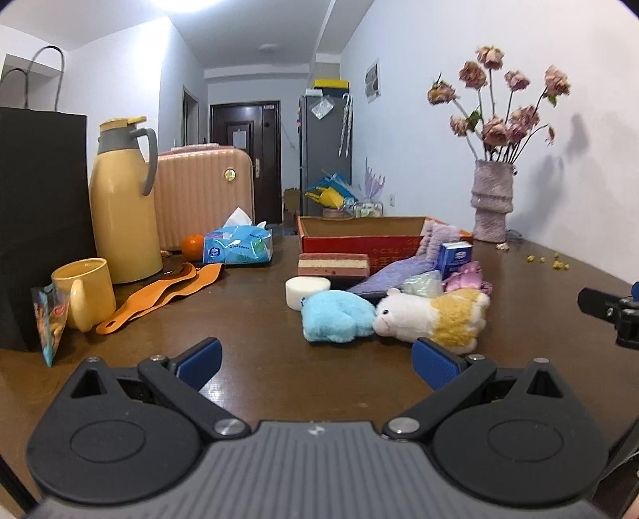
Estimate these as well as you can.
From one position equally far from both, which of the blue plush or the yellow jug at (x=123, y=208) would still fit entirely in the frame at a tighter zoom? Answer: the blue plush
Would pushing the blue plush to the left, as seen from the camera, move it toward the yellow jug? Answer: yes
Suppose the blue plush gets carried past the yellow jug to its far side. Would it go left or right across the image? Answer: left
